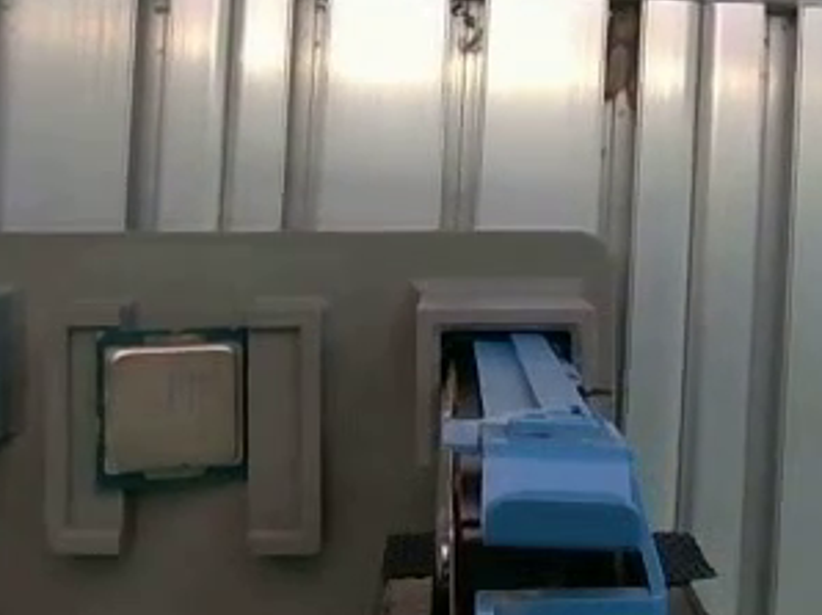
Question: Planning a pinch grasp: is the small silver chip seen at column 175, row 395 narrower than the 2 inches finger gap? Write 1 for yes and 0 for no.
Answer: 1

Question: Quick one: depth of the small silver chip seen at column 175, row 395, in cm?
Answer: 25.9 centimetres

